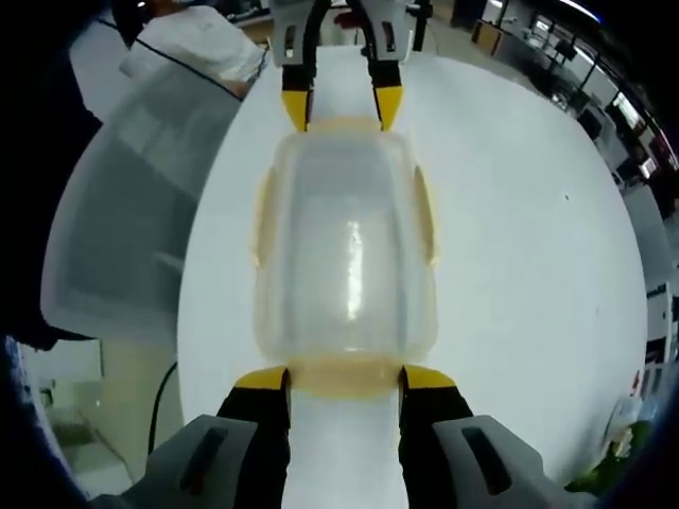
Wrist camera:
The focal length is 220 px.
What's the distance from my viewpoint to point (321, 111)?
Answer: About 0.281 m from the camera.
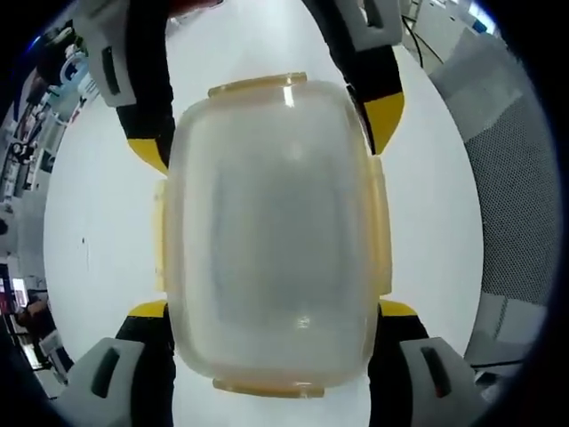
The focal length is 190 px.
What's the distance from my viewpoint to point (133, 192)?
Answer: About 0.180 m from the camera.
